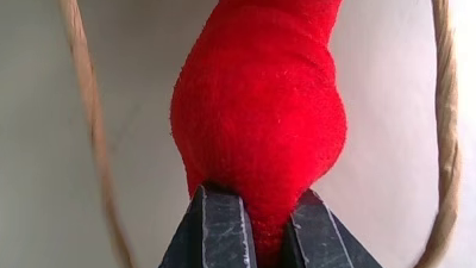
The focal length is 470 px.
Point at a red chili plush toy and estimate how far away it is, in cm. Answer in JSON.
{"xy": [262, 91], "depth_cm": 8.3}
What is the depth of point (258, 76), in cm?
8.5
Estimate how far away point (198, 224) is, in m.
0.073
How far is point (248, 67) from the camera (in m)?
0.088
